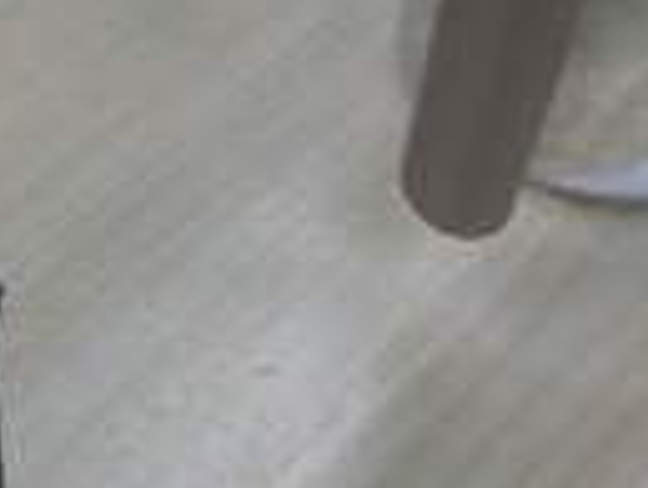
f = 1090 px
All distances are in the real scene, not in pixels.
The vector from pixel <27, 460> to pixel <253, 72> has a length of 8.9 cm.
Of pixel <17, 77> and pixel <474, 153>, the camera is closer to pixel <474, 153>.
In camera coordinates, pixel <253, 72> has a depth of 21.1 cm.
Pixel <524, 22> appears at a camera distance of 13.2 cm.
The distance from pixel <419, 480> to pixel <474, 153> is 4.9 cm.
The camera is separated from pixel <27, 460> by 15.7 cm.
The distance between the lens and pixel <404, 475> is 16.1 cm.
